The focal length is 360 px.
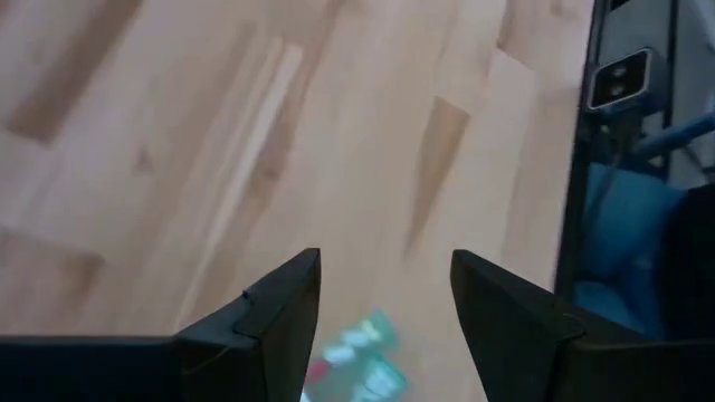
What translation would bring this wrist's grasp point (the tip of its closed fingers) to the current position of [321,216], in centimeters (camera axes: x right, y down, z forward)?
(-3.3, -1.2, 10.4)

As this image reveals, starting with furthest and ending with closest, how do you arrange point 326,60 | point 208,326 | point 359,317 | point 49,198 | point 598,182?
point 598,182, point 326,60, point 359,317, point 49,198, point 208,326

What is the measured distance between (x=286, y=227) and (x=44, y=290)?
113 mm

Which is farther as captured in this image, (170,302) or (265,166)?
(265,166)

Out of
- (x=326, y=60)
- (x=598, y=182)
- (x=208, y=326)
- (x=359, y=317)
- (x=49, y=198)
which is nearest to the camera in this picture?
(x=208, y=326)

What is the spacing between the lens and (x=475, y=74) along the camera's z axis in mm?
277

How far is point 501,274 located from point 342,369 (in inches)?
5.67

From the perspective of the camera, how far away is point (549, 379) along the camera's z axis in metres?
0.063

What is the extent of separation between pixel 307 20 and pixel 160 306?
0.619 ft

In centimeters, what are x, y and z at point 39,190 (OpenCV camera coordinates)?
(-14.8, -0.6, 16.6)

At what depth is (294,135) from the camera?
0.708 ft

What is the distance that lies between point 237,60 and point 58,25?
8.5 centimetres

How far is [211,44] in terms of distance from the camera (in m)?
0.207

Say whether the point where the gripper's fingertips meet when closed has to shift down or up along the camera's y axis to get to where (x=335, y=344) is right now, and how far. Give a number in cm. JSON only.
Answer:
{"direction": "down", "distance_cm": 6.0}

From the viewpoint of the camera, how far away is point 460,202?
0.826 feet

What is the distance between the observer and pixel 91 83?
181mm

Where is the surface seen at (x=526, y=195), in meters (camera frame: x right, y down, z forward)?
(0.128, -0.006, 0.276)

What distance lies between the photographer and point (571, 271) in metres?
0.277

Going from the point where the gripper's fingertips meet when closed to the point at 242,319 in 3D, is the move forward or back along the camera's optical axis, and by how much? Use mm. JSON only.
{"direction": "back", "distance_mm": 46}

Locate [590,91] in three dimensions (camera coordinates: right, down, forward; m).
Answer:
(0.186, -0.091, 0.290)

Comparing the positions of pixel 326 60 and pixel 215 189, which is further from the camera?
pixel 326 60

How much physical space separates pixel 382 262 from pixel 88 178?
16.1 centimetres

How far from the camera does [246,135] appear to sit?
0.205 meters

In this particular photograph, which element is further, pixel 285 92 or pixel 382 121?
pixel 382 121

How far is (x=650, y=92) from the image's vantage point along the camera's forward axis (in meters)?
0.250

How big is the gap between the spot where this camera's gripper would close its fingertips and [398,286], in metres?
0.120

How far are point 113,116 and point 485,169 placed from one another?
0.233m
